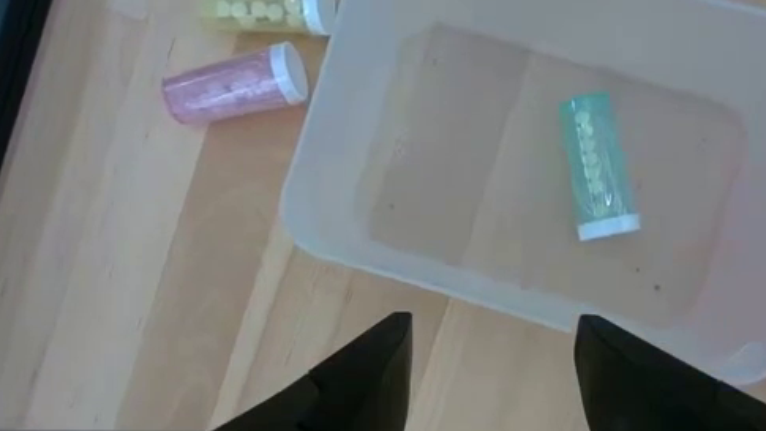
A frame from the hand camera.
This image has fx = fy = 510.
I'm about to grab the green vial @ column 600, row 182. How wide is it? Around 0.9 inches.
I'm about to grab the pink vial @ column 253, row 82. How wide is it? Around 1.0 inches.
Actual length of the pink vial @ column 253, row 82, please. Around 2.6 inches.
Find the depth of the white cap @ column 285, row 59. Around 9.1 inches.
